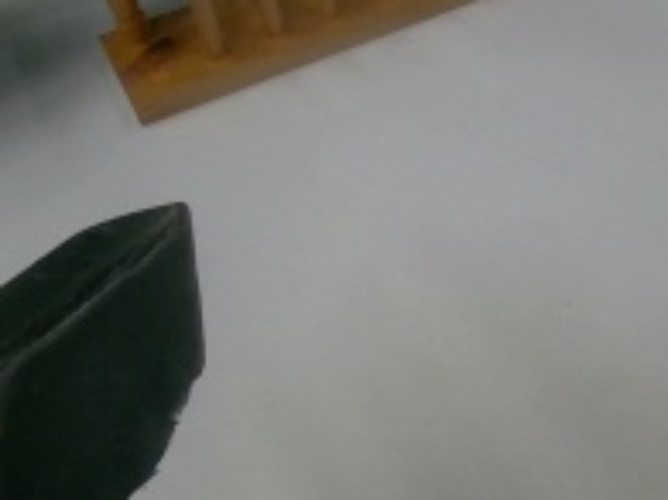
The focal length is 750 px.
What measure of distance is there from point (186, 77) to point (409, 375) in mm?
193

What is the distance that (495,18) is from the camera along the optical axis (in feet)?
1.256

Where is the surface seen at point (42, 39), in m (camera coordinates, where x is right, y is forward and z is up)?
(-0.156, 0.441, 0.117)

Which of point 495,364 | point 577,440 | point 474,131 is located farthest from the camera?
point 474,131

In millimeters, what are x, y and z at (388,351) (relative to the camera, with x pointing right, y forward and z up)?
(20, 259, -34)

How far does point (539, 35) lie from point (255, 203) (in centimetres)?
17.0

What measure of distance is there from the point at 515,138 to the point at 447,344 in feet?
0.362

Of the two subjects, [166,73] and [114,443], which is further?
[166,73]

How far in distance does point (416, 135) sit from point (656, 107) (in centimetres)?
11.0

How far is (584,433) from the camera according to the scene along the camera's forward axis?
223 millimetres

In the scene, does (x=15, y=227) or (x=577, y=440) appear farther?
(x=15, y=227)

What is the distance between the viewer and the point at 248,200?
32.3 centimetres

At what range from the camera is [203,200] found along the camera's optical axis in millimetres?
328

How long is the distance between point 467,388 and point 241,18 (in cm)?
24.1

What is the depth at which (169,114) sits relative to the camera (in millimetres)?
370

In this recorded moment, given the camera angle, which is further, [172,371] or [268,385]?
[268,385]

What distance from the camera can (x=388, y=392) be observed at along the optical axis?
248mm

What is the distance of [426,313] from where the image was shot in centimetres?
26.6

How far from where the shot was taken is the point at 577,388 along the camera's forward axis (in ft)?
0.768

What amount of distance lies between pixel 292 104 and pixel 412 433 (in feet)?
0.603

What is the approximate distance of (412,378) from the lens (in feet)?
0.821

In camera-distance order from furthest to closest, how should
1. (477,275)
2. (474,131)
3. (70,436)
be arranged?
(474,131) → (477,275) → (70,436)

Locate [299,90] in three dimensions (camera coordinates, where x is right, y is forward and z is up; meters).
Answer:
(-0.015, 0.369, 0.078)
